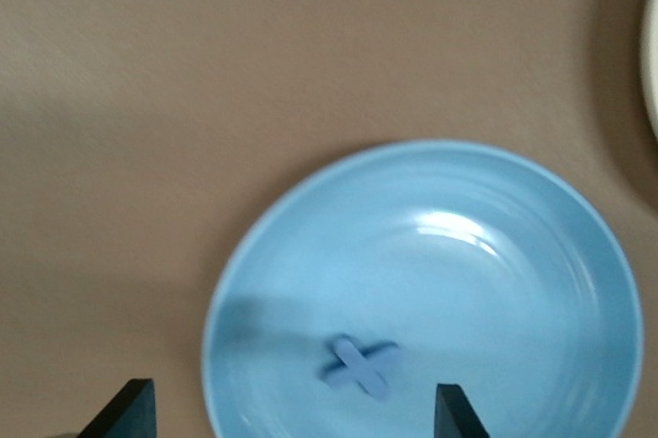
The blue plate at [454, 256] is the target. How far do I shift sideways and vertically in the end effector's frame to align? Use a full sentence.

It's 71 millimeters to the right and 42 millimeters up in the gripper's frame.

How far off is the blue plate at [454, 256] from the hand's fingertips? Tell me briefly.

The blue plate at [454, 256] is 105 millimeters away.

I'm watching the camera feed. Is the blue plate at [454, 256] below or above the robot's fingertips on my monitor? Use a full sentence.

In the camera image, the blue plate at [454, 256] is above the robot's fingertips.

